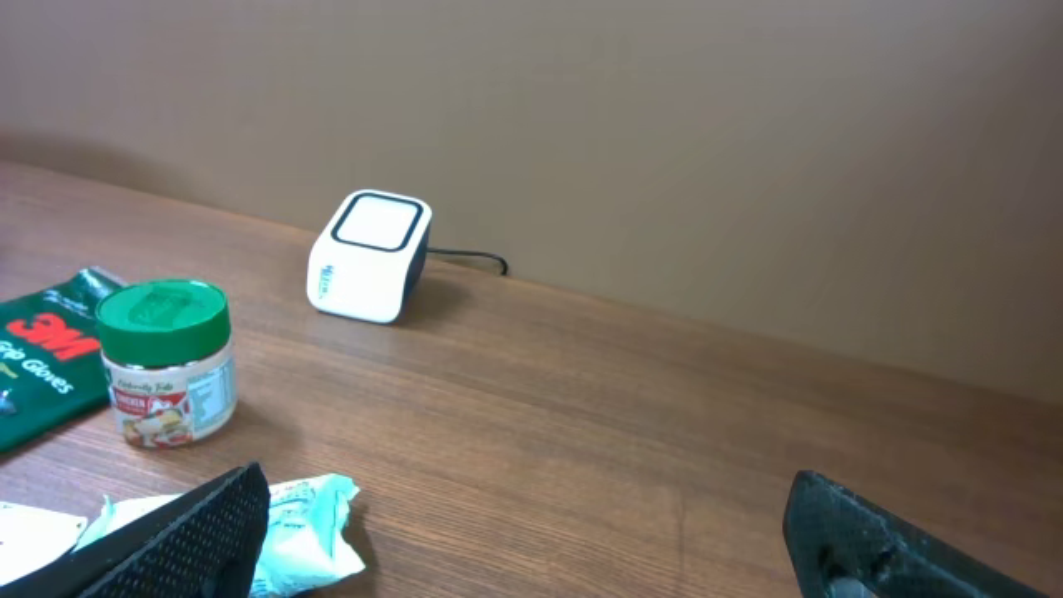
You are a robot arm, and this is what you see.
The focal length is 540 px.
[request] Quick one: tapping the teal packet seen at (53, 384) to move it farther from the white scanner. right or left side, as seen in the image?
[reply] right
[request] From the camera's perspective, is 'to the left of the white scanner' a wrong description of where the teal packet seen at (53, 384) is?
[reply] no
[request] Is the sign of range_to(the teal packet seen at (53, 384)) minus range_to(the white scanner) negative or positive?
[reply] negative
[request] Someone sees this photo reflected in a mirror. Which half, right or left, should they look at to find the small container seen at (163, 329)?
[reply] right
